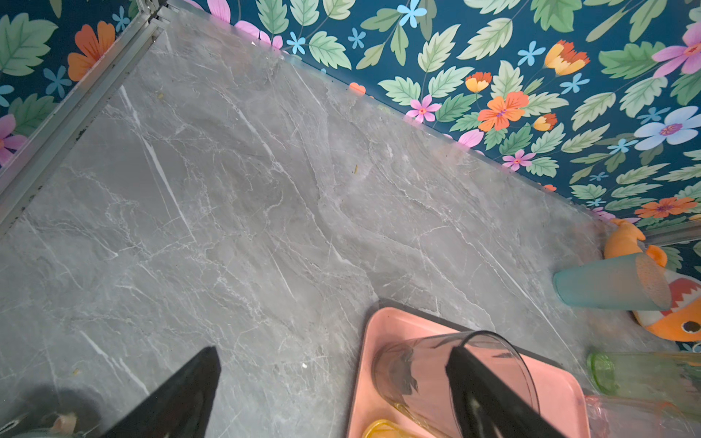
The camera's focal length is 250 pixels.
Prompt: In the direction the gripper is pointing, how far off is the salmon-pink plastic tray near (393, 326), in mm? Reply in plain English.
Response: The axial distance from the jaws to the salmon-pink plastic tray near (393, 326) is 160 millimetres.

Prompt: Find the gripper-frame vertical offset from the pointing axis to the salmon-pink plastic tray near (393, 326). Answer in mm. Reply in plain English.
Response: In the gripper frame, the vertical correction needed to align with the salmon-pink plastic tray near (393, 326) is 167 millimetres down.

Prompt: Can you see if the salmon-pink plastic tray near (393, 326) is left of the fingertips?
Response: no

